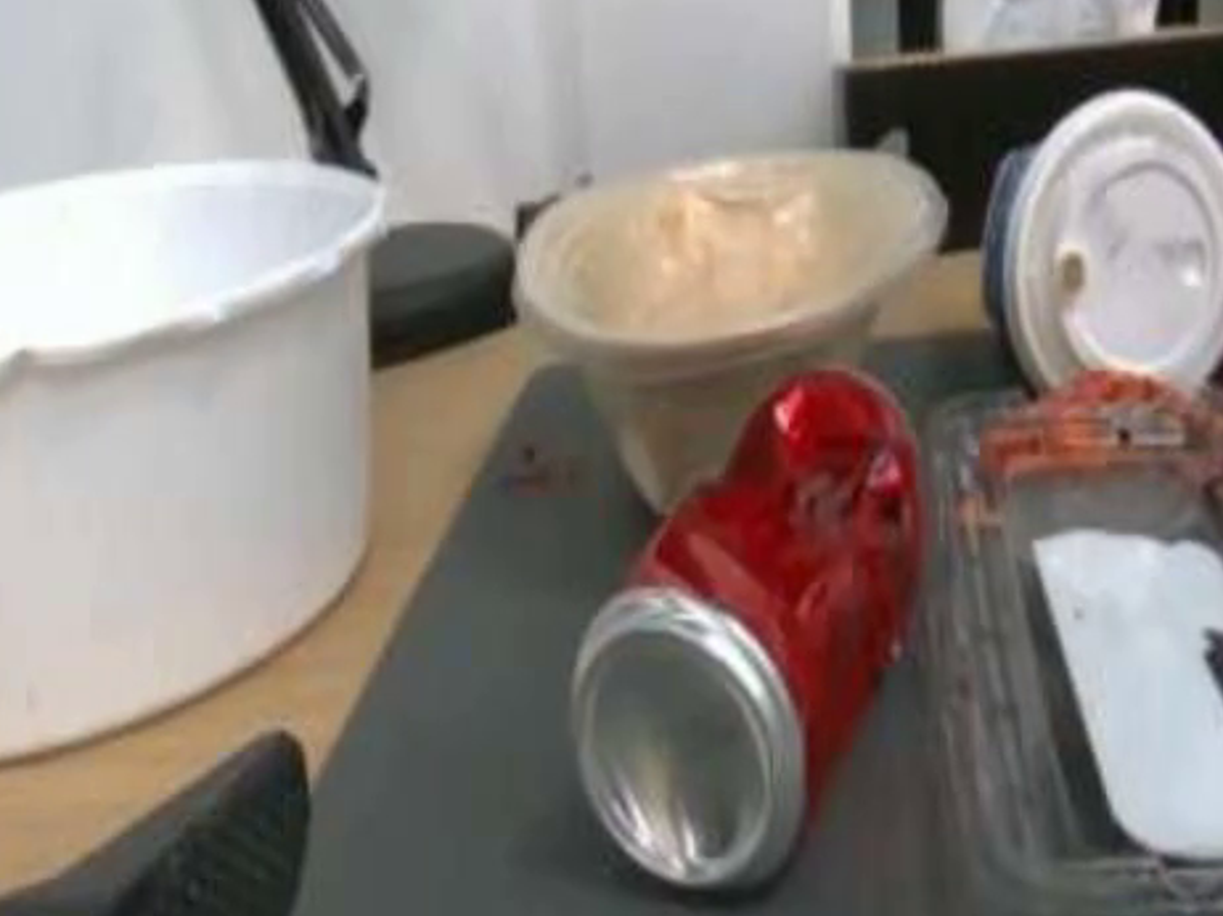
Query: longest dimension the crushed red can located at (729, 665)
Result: 13.8 centimeters
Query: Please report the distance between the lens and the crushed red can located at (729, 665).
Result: 26.6 centimeters
